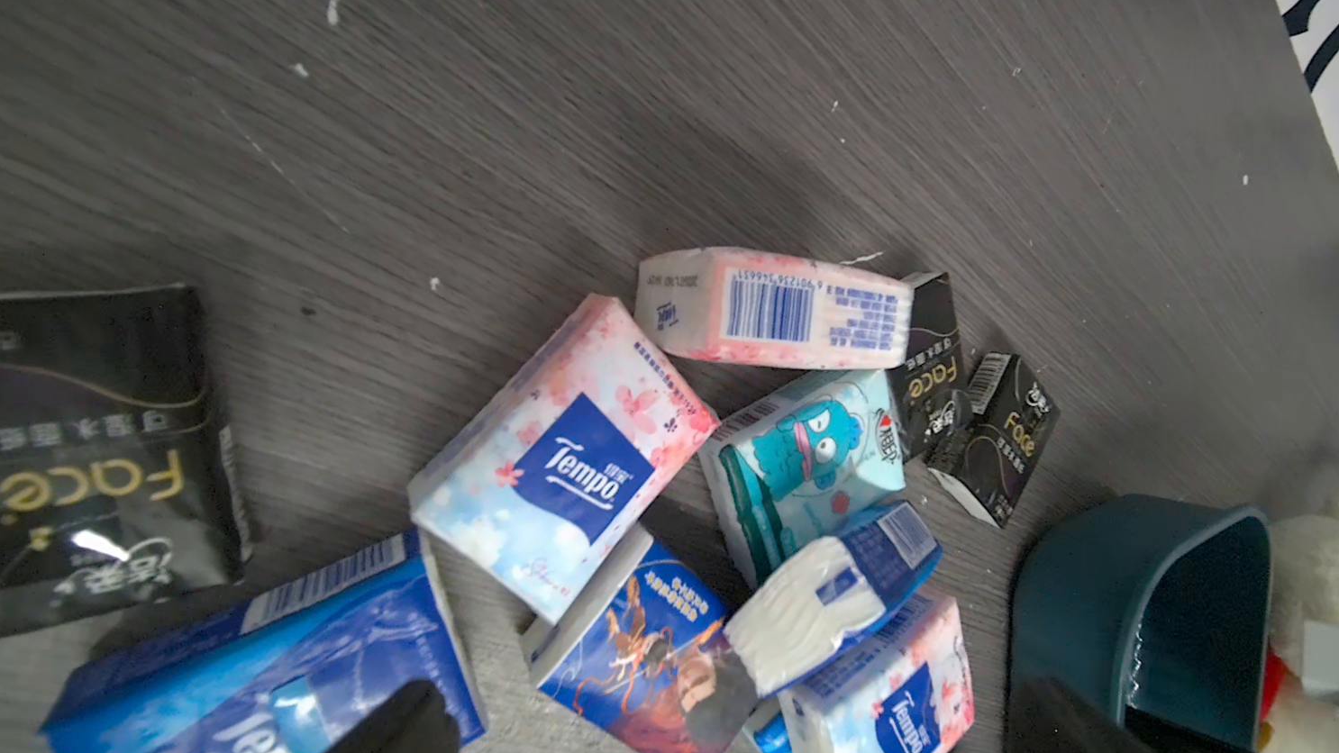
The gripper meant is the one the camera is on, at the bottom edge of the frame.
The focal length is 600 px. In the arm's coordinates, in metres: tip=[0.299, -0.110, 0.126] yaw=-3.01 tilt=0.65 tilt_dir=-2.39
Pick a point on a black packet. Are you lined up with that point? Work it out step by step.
Black packet: pixel (48, 413)
Going straight down, the gripper lands at: (558, 542)
Error right in the image ≈ -0.096 m
Error up in the image ≈ 0.041 m
Image right, in the arm's axes = (cos(yaw), sin(yaw)) = (cos(-3.01), sin(-3.01)) = (-0.991, -0.131)
Image up, in the arm's axes = (-sin(yaw), cos(yaw)) = (0.131, -0.991)
Move = error right × image right + error up × image up = -0.096 × (-0.991, -0.131) + 0.041 × (0.131, -0.991) = (0.101, -0.028) m
Target = tip + move = (0.299, -0.110) + (0.101, -0.028) = (0.400, -0.138) m
Length of the move = √(0.101² + (-0.028)²) = 0.105 m
Lined up (within 0.02 m)? 0.105 ≥ 0.02, so no
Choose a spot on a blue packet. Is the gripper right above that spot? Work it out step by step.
Blue packet: pixel (192, 721)
Going straight down, the gripper lands at: (558, 542)
Error right in the image ≈ -0.080 m
Error up in the image ≈ -0.023 m
Image right, in the arm's axes = (cos(yaw), sin(yaw)) = (cos(-3.01), sin(-3.01)) = (-0.991, -0.131)
Image up, in the arm's axes = (-sin(yaw), cos(yaw)) = (0.131, -0.991)
Move = error right × image right + error up × image up = -0.080 × (-0.991, -0.131) + (-0.023) × (0.131, -0.991) = (0.076, 0.033) m
Target = tip + move = (0.299, -0.110) + (0.076, 0.033) = (0.375, -0.077) m
Length of the move = √(0.076² + 0.033²) = 0.083 m
Lined up (within 0.02 m)? 0.083 ≥ 0.02, so no
